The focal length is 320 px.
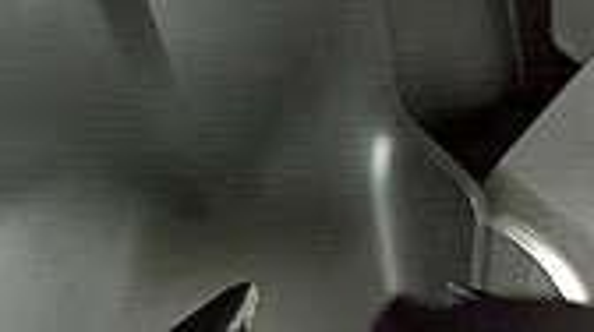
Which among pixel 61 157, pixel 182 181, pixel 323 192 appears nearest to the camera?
pixel 61 157

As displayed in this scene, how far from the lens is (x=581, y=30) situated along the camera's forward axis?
25.2 centimetres

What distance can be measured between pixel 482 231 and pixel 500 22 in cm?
20.5

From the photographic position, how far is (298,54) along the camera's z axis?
15.1cm

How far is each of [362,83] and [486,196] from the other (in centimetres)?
9.5

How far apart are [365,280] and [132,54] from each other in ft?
0.55

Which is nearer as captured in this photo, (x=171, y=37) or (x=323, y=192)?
(x=171, y=37)

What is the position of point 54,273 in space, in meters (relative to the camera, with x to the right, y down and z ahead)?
(-0.086, 0.036, 0.114)

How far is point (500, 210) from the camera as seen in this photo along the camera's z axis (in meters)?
0.17

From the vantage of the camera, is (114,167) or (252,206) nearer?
(114,167)

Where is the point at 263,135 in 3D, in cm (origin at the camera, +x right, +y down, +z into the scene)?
(-1.4, -1.8, 14.8)

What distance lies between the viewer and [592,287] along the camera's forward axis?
15.2cm

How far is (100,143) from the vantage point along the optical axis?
0.377 ft

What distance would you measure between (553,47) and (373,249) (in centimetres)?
24.2

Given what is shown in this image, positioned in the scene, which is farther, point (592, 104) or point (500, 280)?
point (500, 280)

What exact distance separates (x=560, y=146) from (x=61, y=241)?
215 millimetres

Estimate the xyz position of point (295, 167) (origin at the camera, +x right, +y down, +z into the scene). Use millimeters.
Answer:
(1, -4, 159)

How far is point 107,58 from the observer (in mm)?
111

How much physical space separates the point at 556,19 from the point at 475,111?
98 millimetres

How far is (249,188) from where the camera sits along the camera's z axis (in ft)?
0.48

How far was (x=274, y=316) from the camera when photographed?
16.4cm

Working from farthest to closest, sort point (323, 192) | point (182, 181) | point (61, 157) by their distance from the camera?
point (323, 192) > point (182, 181) > point (61, 157)

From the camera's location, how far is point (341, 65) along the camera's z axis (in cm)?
16.4
